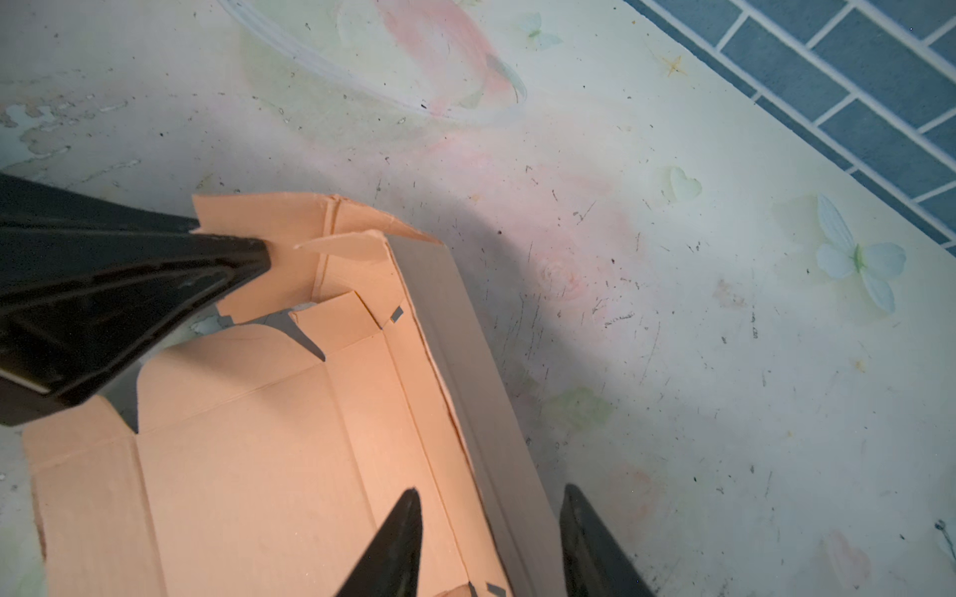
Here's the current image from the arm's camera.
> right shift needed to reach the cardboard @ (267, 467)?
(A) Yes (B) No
B
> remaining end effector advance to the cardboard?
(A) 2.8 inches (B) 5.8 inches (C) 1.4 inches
A
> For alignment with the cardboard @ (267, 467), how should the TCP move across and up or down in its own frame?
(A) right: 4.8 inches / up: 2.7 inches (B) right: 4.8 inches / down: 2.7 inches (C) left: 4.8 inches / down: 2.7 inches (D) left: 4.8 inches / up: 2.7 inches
C
